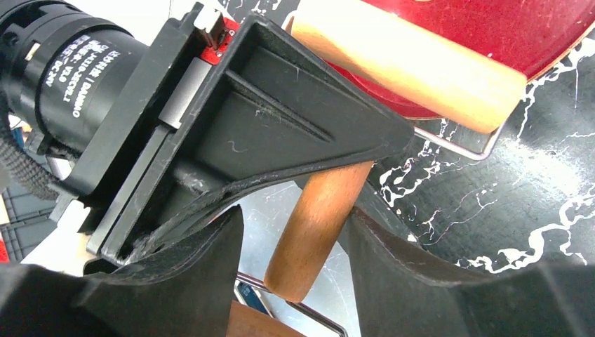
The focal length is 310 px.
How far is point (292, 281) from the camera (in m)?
0.135
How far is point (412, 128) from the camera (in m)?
0.125
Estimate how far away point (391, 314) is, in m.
0.078
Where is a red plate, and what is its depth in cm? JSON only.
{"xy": [523, 31], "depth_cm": 25.5}
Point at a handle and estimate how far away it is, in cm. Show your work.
Position in the image: (333, 186)
Edges: (292, 212), (338, 235)
Span in the image = sqrt((338 - 292)**2 + (235 - 212)**2) = 51 px
True span ~ 2.2 cm
Depth = focal length * true span / span in the image = 310 * 2.2 / 51 = 13.4 cm
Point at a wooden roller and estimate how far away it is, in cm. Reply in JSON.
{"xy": [434, 71], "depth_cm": 11.7}
